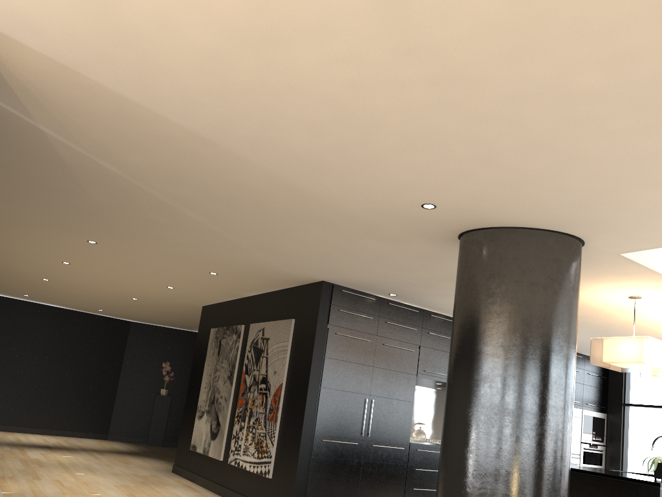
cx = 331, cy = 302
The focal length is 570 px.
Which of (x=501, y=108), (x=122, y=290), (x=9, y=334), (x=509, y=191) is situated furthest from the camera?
(x=9, y=334)

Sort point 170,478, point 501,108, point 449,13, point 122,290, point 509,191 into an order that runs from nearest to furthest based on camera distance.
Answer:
point 449,13 < point 501,108 < point 509,191 < point 170,478 < point 122,290

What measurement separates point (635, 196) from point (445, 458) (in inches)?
82.3

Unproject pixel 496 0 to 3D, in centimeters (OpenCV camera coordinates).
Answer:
(58, -105, 199)

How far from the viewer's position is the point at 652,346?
5087mm

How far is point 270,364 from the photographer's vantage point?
7122 mm

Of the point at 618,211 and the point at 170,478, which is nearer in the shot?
the point at 618,211

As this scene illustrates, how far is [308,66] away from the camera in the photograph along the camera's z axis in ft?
8.28

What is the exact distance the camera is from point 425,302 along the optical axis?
7.02m

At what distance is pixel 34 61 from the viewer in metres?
2.78

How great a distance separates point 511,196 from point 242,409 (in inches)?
196

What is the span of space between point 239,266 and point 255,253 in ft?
2.45

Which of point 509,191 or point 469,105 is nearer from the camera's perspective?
point 469,105

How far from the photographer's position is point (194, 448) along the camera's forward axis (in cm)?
853

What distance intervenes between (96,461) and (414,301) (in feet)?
19.4

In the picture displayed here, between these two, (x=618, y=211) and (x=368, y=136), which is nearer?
(x=368, y=136)

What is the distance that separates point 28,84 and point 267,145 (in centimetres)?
129

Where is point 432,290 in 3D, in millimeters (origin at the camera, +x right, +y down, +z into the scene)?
(1130, -138, 6376)

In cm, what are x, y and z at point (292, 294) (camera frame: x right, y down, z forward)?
(-48, -11, 711)

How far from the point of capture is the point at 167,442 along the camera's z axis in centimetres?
1319

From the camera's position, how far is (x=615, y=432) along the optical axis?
9338 mm

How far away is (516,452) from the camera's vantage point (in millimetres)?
3792

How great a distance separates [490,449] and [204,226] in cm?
304
